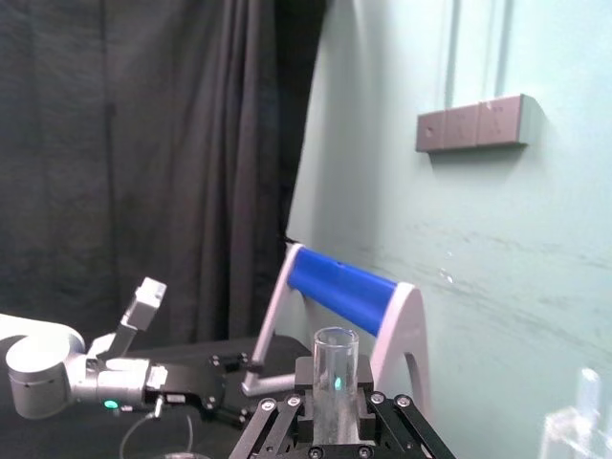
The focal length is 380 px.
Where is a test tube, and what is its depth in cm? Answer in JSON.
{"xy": [337, 344], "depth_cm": 14.6}
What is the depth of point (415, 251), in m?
0.952
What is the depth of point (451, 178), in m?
0.855
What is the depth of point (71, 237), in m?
1.183
